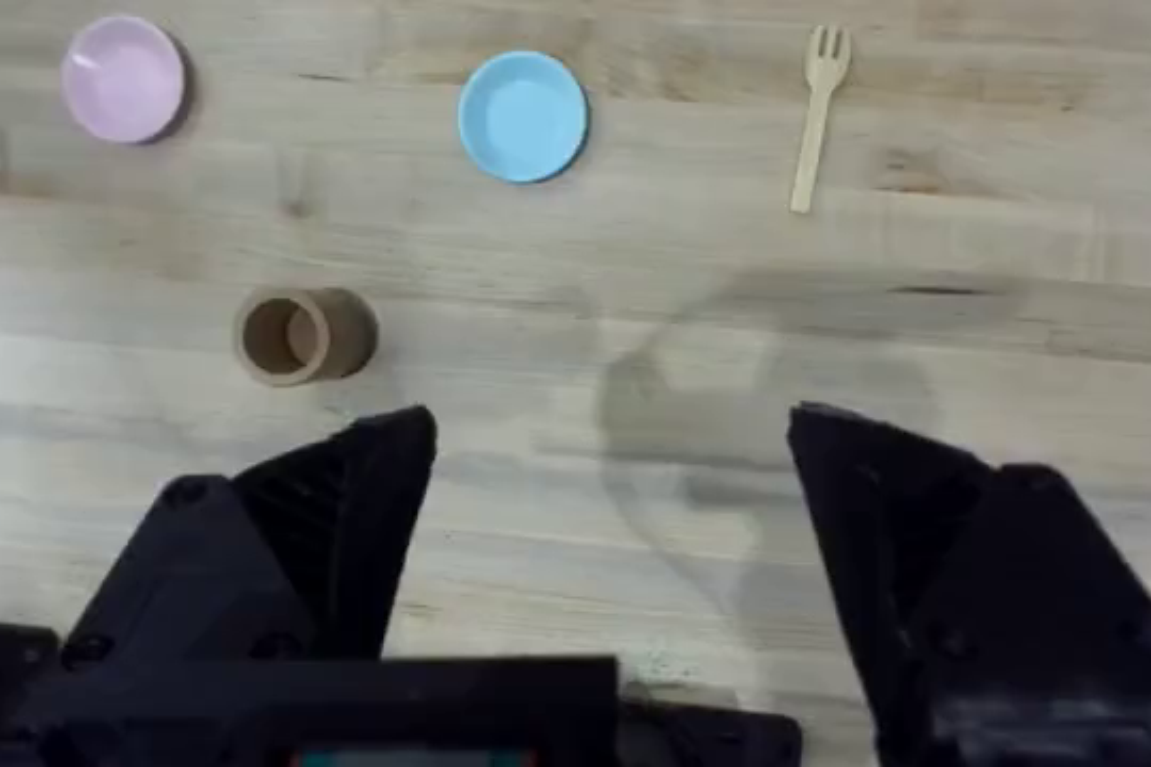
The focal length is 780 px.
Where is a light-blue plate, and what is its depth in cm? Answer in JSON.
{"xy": [523, 103], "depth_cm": 48.1}
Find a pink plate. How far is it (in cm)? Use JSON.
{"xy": [120, 64], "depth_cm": 49.6}
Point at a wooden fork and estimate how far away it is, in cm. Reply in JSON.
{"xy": [832, 41], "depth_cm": 47.0}
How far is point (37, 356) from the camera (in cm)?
51.5
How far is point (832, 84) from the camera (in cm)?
46.9
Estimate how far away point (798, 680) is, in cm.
49.6
